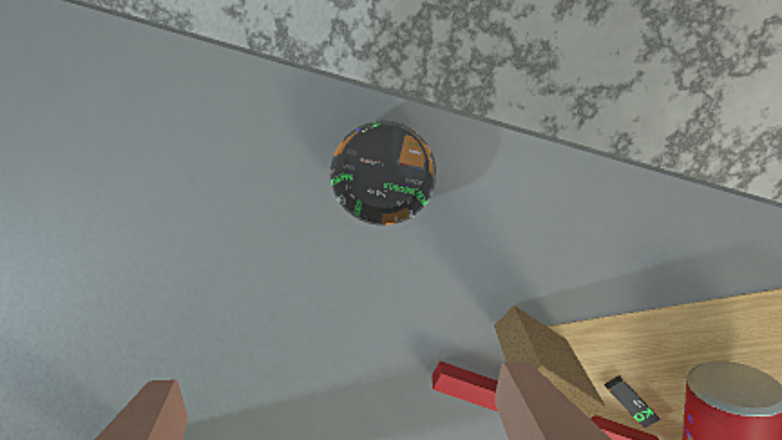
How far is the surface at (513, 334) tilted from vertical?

0 deg

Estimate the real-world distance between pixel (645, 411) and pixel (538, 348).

17.3 cm

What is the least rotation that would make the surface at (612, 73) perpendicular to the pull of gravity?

0 deg

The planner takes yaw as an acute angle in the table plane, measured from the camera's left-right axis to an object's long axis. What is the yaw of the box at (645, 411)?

46 deg

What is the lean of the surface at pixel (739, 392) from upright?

0 deg

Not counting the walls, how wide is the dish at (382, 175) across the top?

7.7 cm

